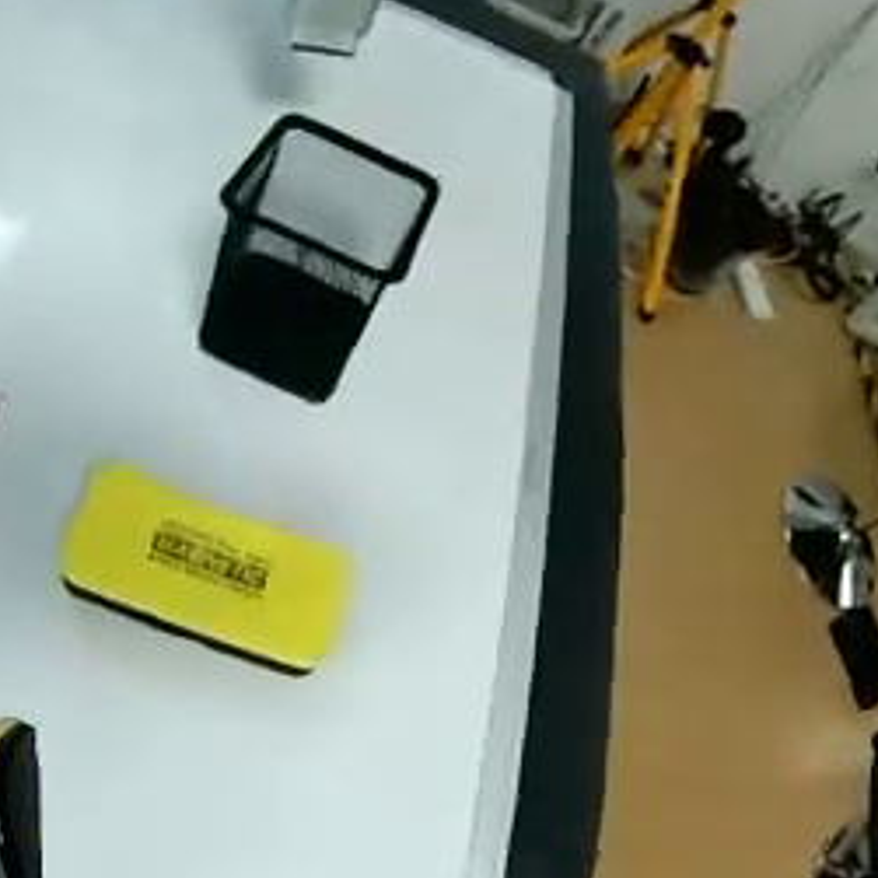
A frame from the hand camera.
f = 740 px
Query: What are the coordinates, in centimeters, of the yellow eraser in a camera-centered frame with axes x right, y down, z forward?
Result: (-10.4, 5.3, 25.8)
